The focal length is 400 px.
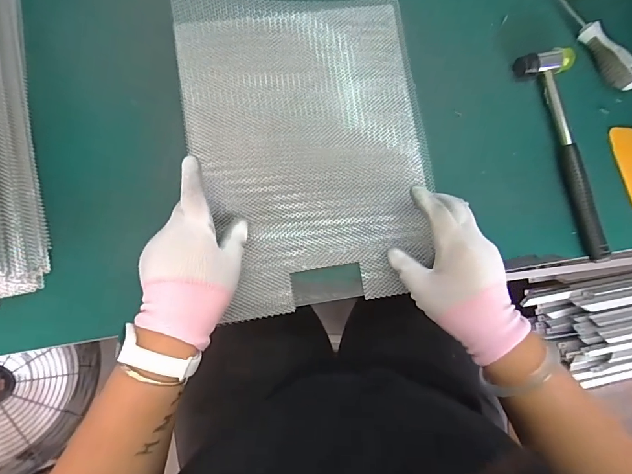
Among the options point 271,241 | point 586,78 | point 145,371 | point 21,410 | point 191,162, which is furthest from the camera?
point 21,410

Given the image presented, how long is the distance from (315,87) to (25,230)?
328 mm

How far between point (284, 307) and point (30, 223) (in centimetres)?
26.5

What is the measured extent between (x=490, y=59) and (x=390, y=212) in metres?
0.237

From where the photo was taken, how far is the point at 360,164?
1.462ft

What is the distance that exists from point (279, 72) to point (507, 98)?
0.276m

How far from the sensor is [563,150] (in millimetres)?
443

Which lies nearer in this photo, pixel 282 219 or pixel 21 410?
pixel 282 219

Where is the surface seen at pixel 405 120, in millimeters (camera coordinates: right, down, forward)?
(101, -130, 449)

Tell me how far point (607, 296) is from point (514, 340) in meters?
0.378

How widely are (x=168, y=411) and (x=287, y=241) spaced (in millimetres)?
193

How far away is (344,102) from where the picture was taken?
0.450 m

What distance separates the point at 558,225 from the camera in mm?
459

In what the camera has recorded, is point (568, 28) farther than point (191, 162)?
Yes

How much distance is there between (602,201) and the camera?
18.38 inches

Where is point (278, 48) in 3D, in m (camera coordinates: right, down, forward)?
(-0.040, -0.205, 0.443)

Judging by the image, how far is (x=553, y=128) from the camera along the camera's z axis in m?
0.449

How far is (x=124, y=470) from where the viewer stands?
32.3 cm

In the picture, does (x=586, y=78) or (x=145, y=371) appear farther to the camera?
(x=586, y=78)

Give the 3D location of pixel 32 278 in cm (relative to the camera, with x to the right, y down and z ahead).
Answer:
(-28.0, 4.1, 40.4)

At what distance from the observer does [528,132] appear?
475 mm

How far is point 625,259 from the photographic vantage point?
1.981 ft

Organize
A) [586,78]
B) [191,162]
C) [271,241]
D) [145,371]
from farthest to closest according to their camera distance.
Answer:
[586,78] → [271,241] → [191,162] → [145,371]
